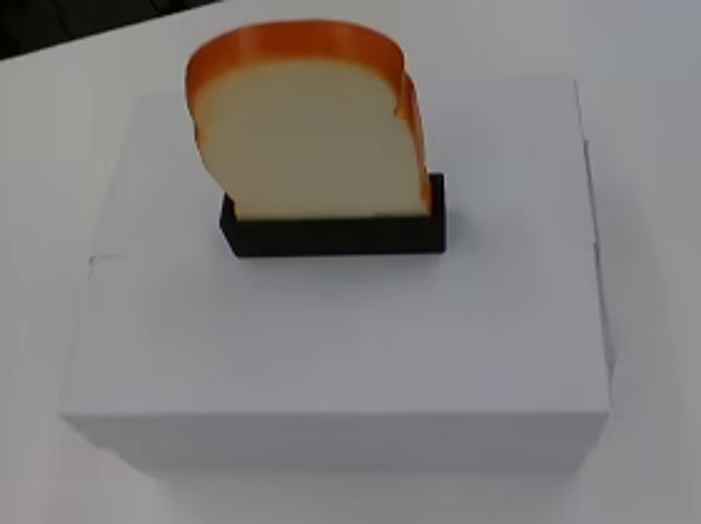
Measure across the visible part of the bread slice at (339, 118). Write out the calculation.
Real span ≈ 9.9 cm
Endpoints: (196, 123), (418, 116)
Span in pixels = √((418 - 196)² + (123 - 116)²) = 222 px
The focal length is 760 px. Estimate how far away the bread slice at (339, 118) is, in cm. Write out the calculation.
Distance from the camera = focal length × real span / span in pixels = 760 × 9.9 / 222 = 33.9 cm
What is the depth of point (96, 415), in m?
0.393
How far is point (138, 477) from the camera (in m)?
0.478
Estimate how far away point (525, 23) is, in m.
0.638
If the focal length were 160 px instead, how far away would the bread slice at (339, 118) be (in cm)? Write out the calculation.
Distance from the camera = focal length × real span / span in pixels = 160 × 9.9 / 222 = 7.1 cm
